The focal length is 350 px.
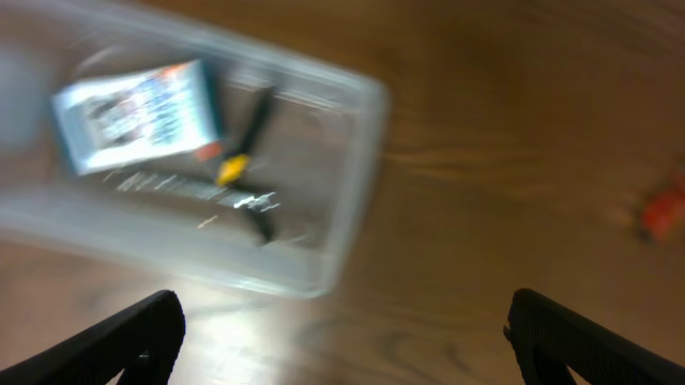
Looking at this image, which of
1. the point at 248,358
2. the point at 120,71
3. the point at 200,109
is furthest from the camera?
the point at 248,358

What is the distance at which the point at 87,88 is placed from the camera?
31.7 cm

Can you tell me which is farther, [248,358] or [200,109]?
[248,358]

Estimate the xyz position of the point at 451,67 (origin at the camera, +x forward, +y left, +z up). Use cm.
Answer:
(37.7, -12.2, 13.4)

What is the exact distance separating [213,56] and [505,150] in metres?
0.332

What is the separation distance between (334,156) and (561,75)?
0.270 m

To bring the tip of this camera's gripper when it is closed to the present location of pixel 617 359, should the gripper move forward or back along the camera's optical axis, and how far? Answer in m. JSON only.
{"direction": "back", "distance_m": 0.035}

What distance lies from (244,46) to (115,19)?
13.2cm

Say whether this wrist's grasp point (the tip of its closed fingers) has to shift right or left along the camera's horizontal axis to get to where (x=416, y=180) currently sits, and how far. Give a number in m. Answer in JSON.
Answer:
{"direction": "right", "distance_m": 0.086}

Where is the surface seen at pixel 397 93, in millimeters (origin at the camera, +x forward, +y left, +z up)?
(375, -63, 105)

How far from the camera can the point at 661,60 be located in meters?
0.391

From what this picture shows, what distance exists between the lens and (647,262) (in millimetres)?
408

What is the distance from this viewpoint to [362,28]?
36.7 centimetres

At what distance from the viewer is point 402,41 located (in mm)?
371

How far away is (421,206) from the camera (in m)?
0.385

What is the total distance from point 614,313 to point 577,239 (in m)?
0.105

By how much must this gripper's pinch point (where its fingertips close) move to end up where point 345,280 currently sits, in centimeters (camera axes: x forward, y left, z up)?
(29.1, -0.7, -6.5)

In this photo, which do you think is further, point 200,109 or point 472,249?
point 472,249

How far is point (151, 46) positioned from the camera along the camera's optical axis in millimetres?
355

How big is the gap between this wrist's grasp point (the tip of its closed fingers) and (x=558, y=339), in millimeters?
52

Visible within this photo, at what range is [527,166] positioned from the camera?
39.0 centimetres

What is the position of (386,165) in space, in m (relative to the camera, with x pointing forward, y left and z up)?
(0.380, -0.052, 0.028)

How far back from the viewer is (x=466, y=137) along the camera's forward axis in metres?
0.383

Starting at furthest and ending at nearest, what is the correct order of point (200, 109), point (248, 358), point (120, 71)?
1. point (248, 358)
2. point (120, 71)
3. point (200, 109)

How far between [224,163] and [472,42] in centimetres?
29.8

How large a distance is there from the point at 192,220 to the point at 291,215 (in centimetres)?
10.6

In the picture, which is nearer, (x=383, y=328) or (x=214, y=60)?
(x=214, y=60)
